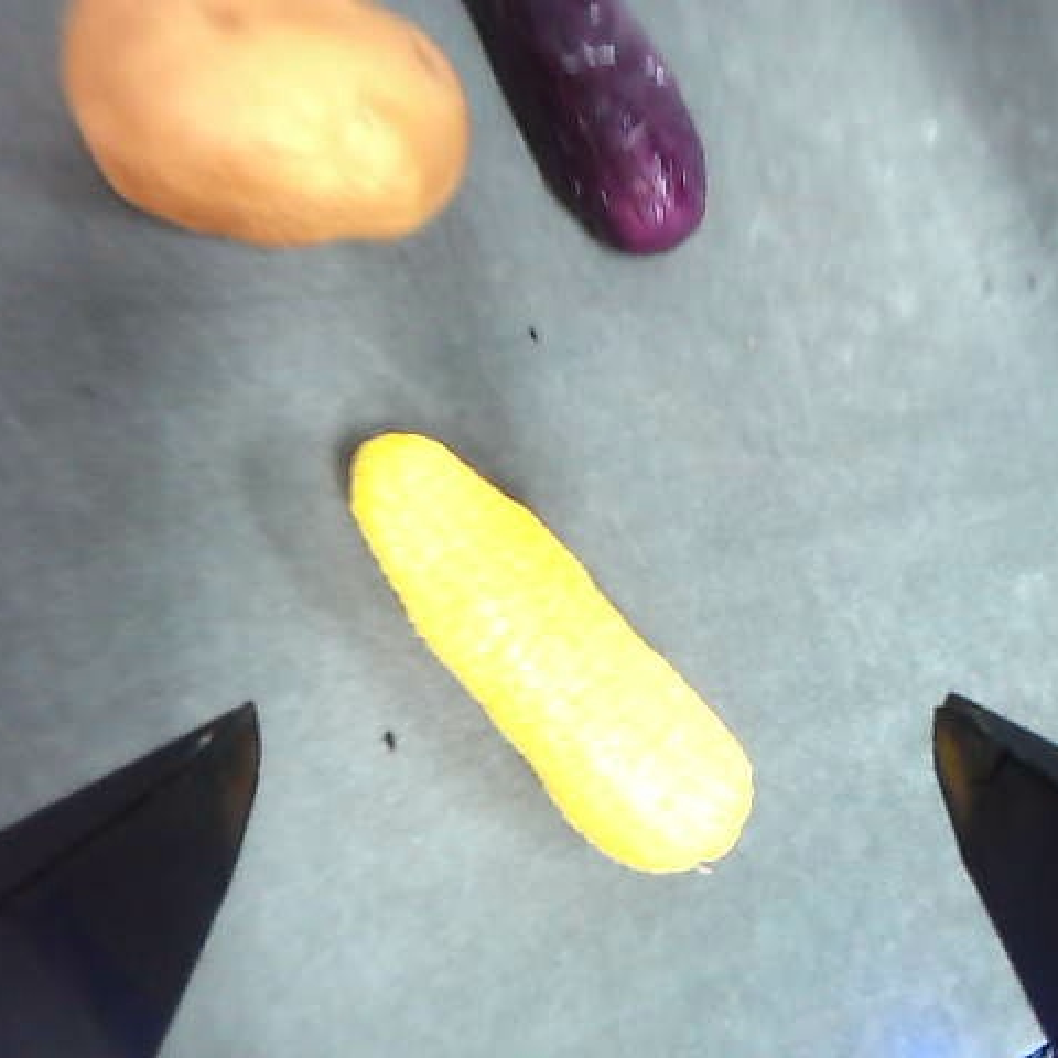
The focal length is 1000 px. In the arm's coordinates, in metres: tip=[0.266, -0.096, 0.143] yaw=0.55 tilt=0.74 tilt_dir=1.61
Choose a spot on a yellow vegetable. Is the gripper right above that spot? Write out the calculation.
Yellow vegetable: at (640, 765)
Where the gripper would land: (385, 769)
Gap right in the image ≈ 0.051 m
Gap up in the image ≈ 0.001 m
Image right, in the arm's axes = (cos(yaw), sin(yaw)) = (cos(0.55), sin(0.55)) = (0.853, 0.523)
Image up, in the arm's axes = (-sin(yaw), cos(yaw)) = (-0.523, 0.853)
Move = gap right · image right + gap up · image up = 0.051 · (0.853, 0.523) + 0.001 · (-0.523, 0.853) = (0.043, 0.028) m
Goal = tip + move = (0.266, -0.096) + (0.043, 0.028) = (0.309, -0.068) m
Length of the move = √(0.043² + 0.028²) = 0.051 m
Lined up (within 0.02 m)? 0.051 ≥ 0.02, so no
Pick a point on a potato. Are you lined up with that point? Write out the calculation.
Potato: at (272, 122)
Where the gripper would land: (385, 769)
Gap right in the image ≈ -0.043 m
Gap up in the image ≈ 0.132 m
Image right, in the arm's axes = (cos(yaw), sin(yaw)) = (cos(0.55), sin(0.55)) = (0.853, 0.523)
Image up, in the arm's axes = (-sin(yaw), cos(yaw)) = (-0.523, 0.853)
Move = gap right · image right + gap up · image up = -0.043 · (0.853, 0.523) + 0.132 · (-0.523, 0.853) = (-0.106, 0.090) m
Goal = tip + move = (0.266, -0.096) + (-0.106, 0.090) = (0.160, -0.006) m
Length of the move = √((-0.106)² + 0.090²) = 0.139 m
Lined up (within 0.02 m)? 0.139 ≥ 0.02, so no
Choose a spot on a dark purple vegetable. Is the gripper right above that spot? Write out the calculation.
Dark purple vegetable: at (587, 82)
Where the gripper would land: (385, 769)
Gap right in the image ≈ 0.036 m
Gap up in the image ≈ 0.181 m
Image right, in the arm's axes = (cos(yaw), sin(yaw)) = (cos(0.55), sin(0.55)) = (0.853, 0.523)
Image up, in the arm's axes = (-sin(yaw), cos(yaw)) = (-0.523, 0.853)
Move = gap right · image right + gap up · image up = 0.036 · (0.853, 0.523) + 0.181 · (-0.523, 0.853) = (-0.064, 0.173) m
Goal = tip + move = (0.266, -0.096) + (-0.064, 0.173) = (0.202, 0.077) m
Length of the move = √((-0.064)² + 0.173²) = 0.184 m
Lined up (within 0.02 m)? 0.184 ≥ 0.02, so no
